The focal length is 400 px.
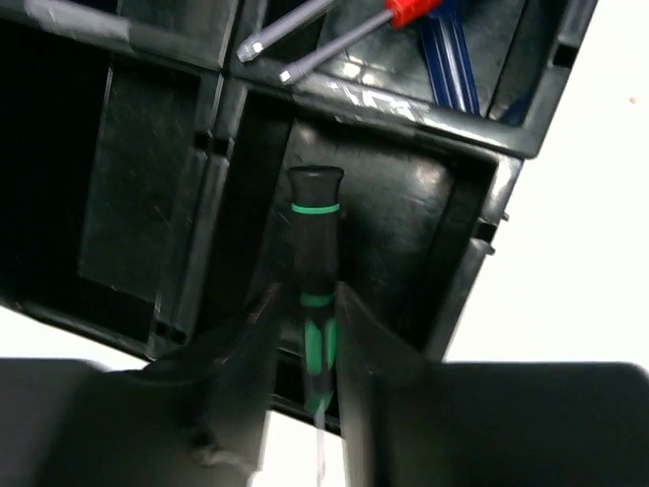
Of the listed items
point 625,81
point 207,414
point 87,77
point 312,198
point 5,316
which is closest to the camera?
point 207,414

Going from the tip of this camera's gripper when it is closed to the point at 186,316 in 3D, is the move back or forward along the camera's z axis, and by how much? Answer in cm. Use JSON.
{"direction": "forward", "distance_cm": 3.2}

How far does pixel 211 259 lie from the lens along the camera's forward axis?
17.9cm

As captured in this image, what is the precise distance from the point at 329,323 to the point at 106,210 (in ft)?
0.64

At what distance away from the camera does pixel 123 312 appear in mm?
250

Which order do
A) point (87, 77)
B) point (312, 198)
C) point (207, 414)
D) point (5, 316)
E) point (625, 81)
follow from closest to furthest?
point (207, 414) < point (312, 198) < point (625, 81) < point (87, 77) < point (5, 316)

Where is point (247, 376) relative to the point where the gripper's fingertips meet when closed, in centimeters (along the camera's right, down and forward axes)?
(-1.3, 1.6, -5.0)

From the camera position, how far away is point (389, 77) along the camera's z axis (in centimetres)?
21.8

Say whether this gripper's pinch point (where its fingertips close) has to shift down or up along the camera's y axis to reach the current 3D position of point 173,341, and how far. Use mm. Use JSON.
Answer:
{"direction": "down", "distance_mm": 26}

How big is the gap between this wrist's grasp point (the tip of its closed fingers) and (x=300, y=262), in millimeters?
14

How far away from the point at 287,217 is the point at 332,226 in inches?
4.29

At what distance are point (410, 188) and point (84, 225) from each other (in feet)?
0.71

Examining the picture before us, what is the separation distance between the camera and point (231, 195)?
176 mm

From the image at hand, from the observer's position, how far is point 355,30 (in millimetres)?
149

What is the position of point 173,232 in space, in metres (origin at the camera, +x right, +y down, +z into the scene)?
(-0.066, -0.007, 0.174)

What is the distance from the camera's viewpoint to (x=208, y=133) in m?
0.16

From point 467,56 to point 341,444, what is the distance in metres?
0.25

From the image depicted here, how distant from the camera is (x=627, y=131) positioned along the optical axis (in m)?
0.21

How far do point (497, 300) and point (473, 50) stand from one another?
0.459ft

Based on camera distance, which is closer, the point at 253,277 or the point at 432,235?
the point at 432,235

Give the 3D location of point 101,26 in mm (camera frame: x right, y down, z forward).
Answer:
(-88, -88, 155)

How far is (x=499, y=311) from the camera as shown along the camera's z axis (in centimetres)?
23.6

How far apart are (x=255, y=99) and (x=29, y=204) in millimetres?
152

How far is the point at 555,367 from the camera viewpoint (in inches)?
1.34

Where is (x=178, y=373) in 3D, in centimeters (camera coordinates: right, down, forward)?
(-2.5, 2.1, 6.8)

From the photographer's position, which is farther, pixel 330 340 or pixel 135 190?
pixel 135 190

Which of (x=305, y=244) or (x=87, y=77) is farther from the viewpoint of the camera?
(x=87, y=77)
